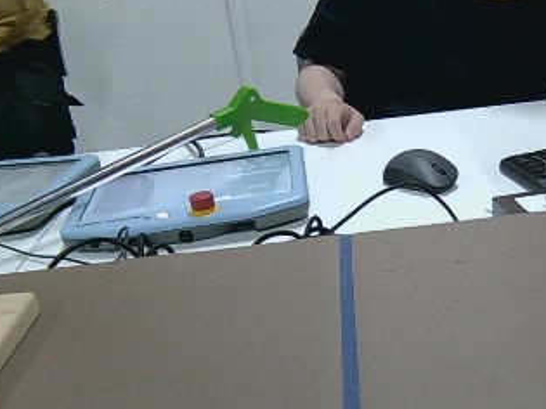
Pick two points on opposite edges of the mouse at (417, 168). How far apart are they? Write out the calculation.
True size ≈ 9.3 cm
Endpoints: (387, 163), (457, 176)
Apparent size = sqrt((457 - 387)^2 + (176 - 163)^2) = 71 px
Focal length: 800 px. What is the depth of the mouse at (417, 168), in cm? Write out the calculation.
Depth = focal length * true size / apparent size = 800 * 9.3 / 71 = 104.8 cm
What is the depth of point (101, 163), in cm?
122.6
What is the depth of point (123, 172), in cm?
102.7
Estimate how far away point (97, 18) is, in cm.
233.5
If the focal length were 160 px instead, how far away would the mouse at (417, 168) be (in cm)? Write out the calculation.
Depth = focal length * true size / apparent size = 160 * 9.3 / 71 = 21.0 cm
